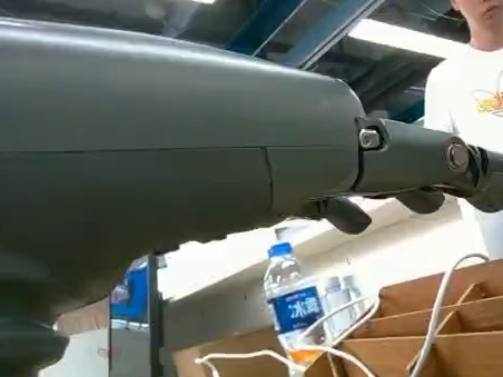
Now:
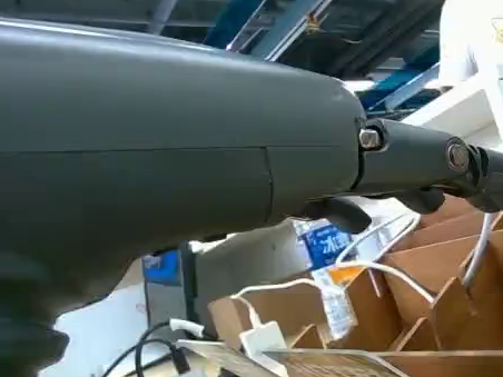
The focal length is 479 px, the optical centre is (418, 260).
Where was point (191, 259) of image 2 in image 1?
[160, 308]
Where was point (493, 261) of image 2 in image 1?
[437, 363]
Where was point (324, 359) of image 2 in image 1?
out of view
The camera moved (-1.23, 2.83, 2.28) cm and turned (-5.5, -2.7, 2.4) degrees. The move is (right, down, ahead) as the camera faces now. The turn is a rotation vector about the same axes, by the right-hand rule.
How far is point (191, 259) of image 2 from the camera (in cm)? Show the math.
Match in image 1: (160, 308)
Lens distortion: small
Corrected for the turn = (160, 308) rotated by (5.5, 2.7, -2.4) degrees = (191, 271)
Shift in y = 271 - 259 = 12 px
Pixels from centre = 271 - 260 = 11 px
Depth = (focal length * move down - pixels from centre * move ahead) / shift = (479 * 2.83 - 11 * 2.28) / 12 = (1355.57 - 25.08) / 12 = 1330.49 / 12 = 110.9 cm
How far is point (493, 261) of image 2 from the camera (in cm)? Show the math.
Match in image 1: (437, 363)
Lens distortion: small
Corrected for the turn = (437, 363) rotated by (5.5, 2.7, -2.4) degrees = (462, 315)
Shift in y = 315 - 261 = 54 px
Pixels from centre = 315 - 260 = 55 px
Depth = (focal length * move down - pixels from centre * move ahead) / shift = (479 * 2.83 - 55 * 2.28) / 54 = (1355.57 - 125.4) / 54 = 1230.17 / 54 = 22.8 cm
